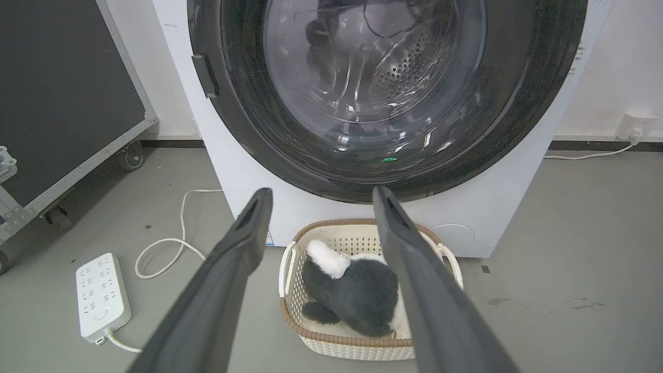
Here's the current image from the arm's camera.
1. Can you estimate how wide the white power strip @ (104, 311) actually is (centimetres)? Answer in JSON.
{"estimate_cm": 11.4}
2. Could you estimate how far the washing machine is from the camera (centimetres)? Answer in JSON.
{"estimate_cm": 42.8}
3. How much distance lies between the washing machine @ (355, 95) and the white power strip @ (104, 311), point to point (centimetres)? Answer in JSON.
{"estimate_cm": 71.6}
